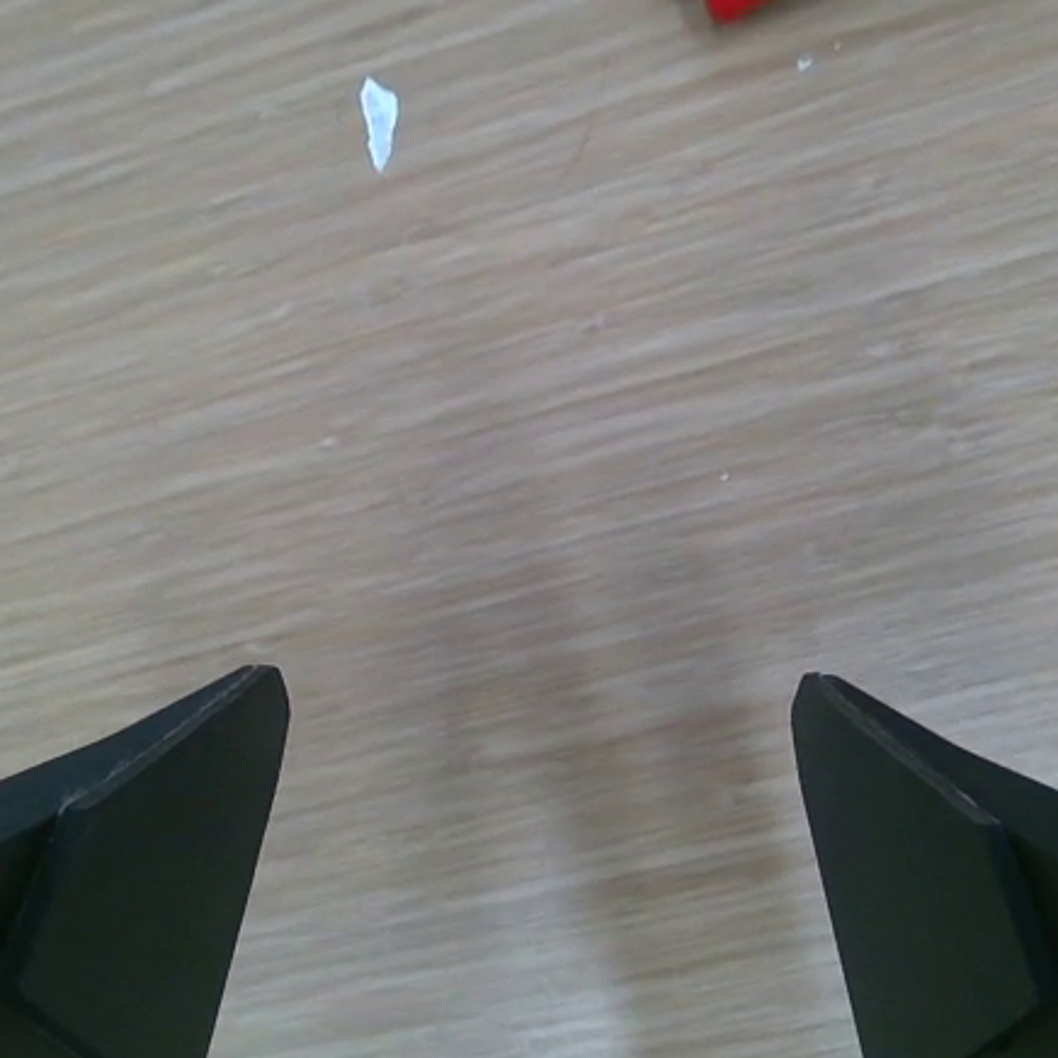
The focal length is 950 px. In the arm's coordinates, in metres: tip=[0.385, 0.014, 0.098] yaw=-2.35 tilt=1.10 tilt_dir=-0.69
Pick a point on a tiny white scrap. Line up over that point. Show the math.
Tiny white scrap: at (382, 107)
Spot straight below the gripper: (600, 729)
Gap right in the picture ≈ -0.060 m
Gap up in the picture ≈ 0.174 m
Picture right, in the arm's axes = (cos(yaw), sin(yaw)) = (cos(-2.35), sin(-2.35)) = (-0.703, -0.711)
Picture up, in the arm's axes = (-sin(yaw), cos(yaw)) = (0.711, -0.703)
Move = gap right × picture right + gap up × picture up = -0.060 × (-0.703, -0.711) + 0.174 × (0.711, -0.703) = (0.166, -0.080) m
Goal = tip + move = (0.385, 0.014) + (0.166, -0.080) = (0.551, -0.066) m
Distance to move = √(0.166² + (-0.080)²) = 0.184 m
Lined up already (within 0.02 m)? 0.184 ≥ 0.02, so no
